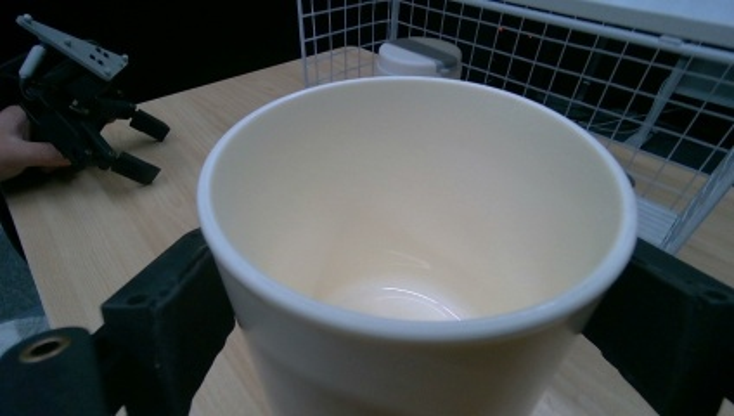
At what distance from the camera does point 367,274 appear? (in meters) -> Approximately 0.146 meters
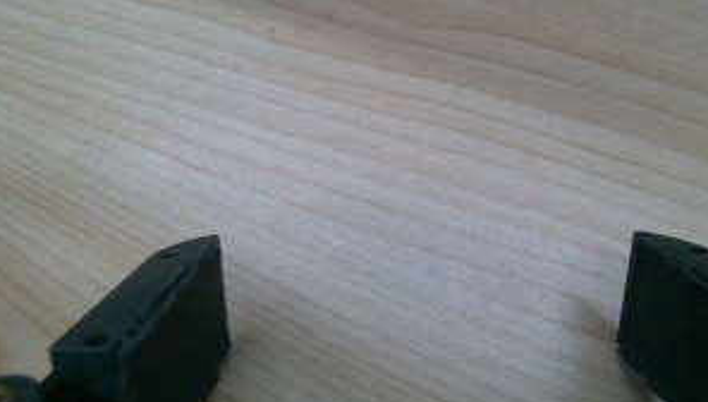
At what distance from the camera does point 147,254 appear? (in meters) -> Approximately 0.115 meters
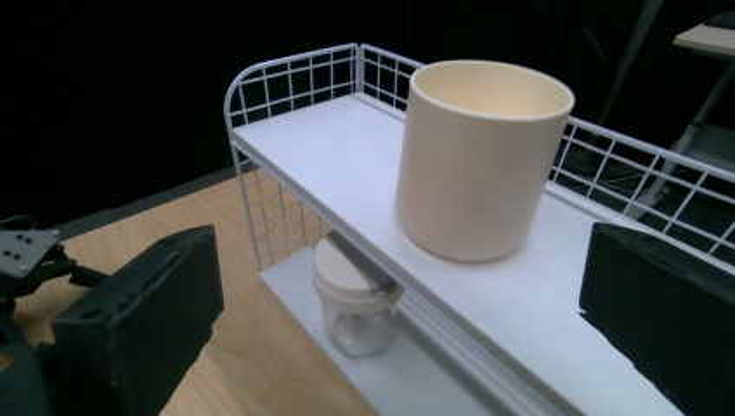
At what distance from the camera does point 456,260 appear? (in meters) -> Approximately 0.216 meters
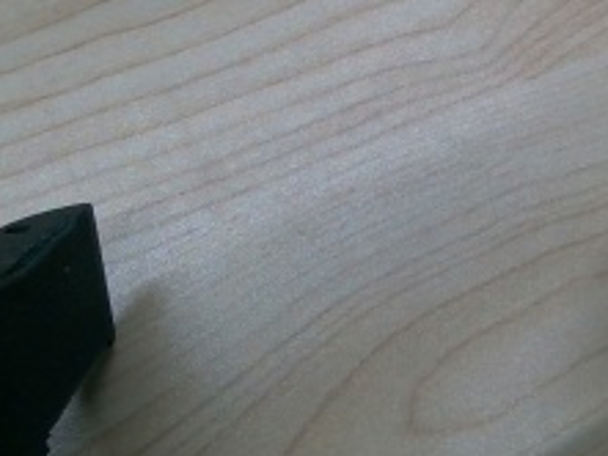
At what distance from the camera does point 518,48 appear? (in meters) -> Approximately 0.121 meters
